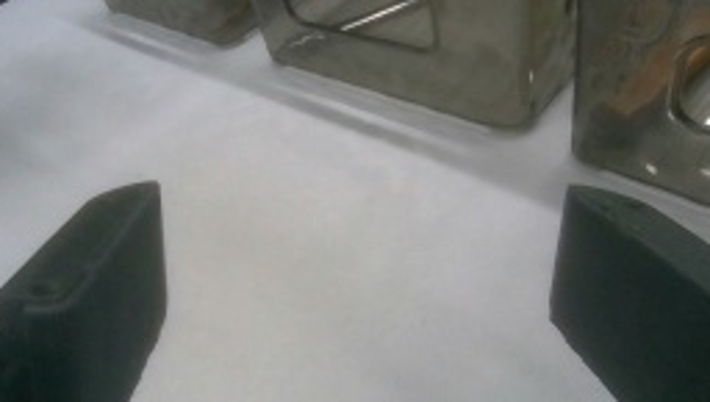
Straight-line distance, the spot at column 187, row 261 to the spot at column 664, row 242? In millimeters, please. 182 millimeters
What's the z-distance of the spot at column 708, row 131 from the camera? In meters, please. 0.182 meters
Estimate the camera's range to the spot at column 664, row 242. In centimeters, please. 8.2 centimeters
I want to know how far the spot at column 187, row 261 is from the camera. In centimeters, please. 23.0 centimeters
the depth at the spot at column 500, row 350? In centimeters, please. 18.1 centimeters
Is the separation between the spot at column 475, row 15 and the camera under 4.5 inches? no
